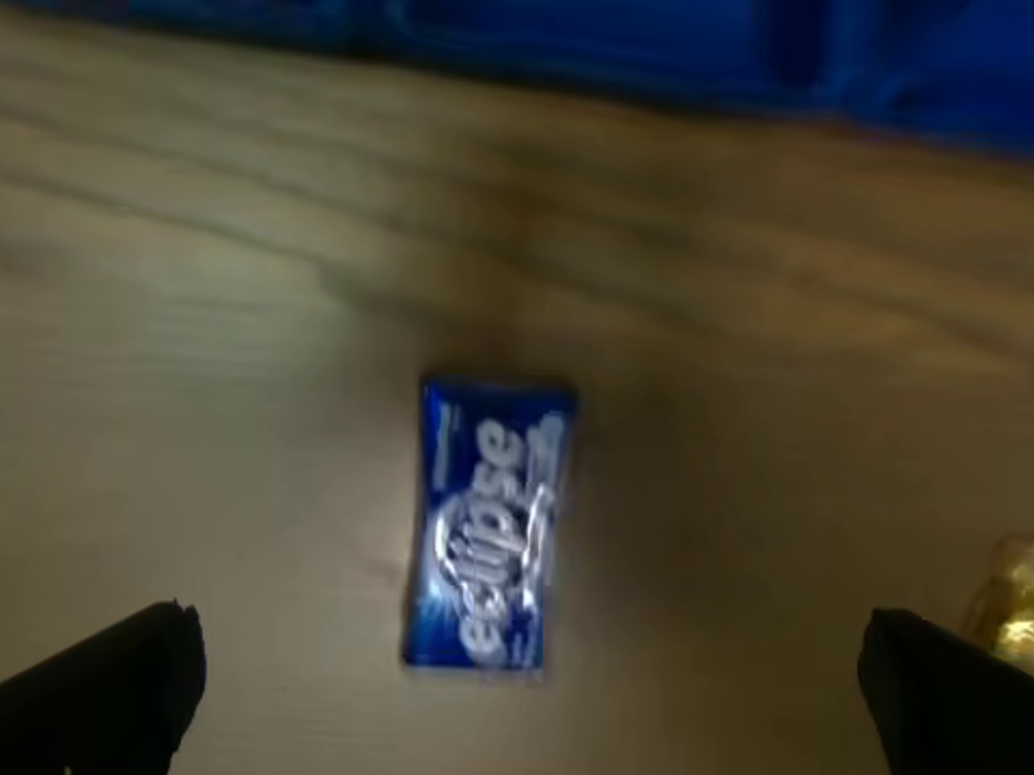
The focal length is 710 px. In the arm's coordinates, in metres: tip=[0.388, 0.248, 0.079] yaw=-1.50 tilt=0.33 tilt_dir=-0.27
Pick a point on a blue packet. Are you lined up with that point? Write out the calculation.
Blue packet: at (490, 528)
Spot straight below the gripper: (510, 468)
Gap right in the picture ≈ -0.005 m
Gap up in the picture ≈ -0.015 m
Picture right, in the arm's axes = (cos(yaw), sin(yaw)) = (cos(-1.50), sin(-1.50)) = (0.071, -0.997)
Picture up, in the arm's axes = (-sin(yaw), cos(yaw)) = (0.997, 0.071)
Move = gap right × picture right + gap up × picture up = -0.005 × (0.071, -0.997) + (-0.015) × (0.997, 0.071) = (-0.015, 0.004) m
New position = tip + move = (0.388, 0.248) + (-0.015, 0.004) = (0.373, 0.252) m
Distance to move = √((-0.015)² + 0.004²) = 0.016 m
Lined up (within 0.02 m)? 0.016 < 0.02, so yes
